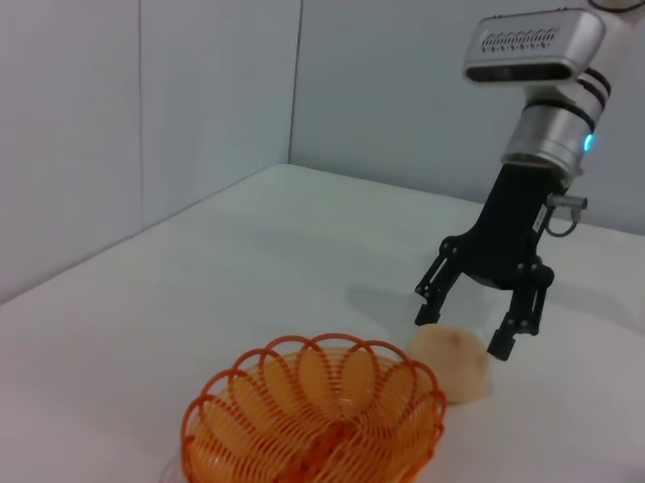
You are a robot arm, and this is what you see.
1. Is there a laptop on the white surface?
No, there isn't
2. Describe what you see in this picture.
A robot arm with a black two-fingered gripper reaches down toward a beige object beside an orange woven basket on a white surface.
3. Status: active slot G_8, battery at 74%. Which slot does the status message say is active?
G_8
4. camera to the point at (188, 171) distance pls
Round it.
73 cm
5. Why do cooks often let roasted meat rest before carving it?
Resting helps the meat hold on to its juices when it is cut.
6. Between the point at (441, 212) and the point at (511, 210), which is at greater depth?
the point at (441, 212)
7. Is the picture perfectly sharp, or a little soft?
A little soft
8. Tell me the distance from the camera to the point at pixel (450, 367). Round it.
46 cm
